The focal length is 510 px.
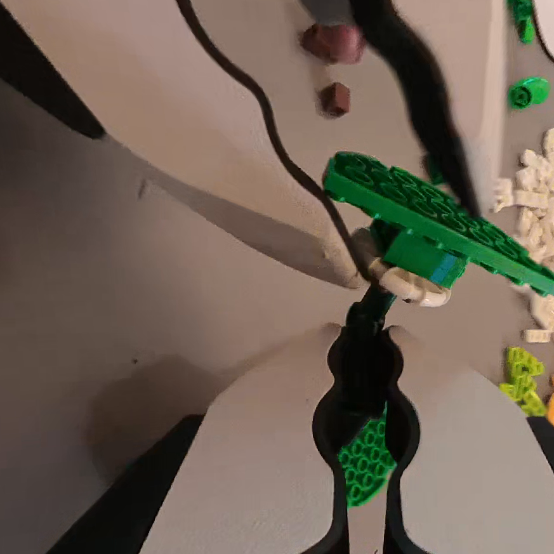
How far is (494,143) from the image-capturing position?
100mm

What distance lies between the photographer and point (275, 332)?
0.674ft

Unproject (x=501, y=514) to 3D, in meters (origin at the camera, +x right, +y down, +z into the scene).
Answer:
(0.033, 0.035, 0.067)

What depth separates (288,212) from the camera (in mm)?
98

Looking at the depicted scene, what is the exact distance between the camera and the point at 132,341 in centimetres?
17.7

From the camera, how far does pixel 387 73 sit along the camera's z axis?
0.260 meters

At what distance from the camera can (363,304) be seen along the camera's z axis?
125mm

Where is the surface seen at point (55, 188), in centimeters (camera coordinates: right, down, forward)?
(-6.3, -2.4, 17.4)

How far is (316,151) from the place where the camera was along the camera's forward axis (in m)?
0.228

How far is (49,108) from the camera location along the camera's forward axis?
0.301 feet

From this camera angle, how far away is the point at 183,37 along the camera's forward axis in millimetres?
89
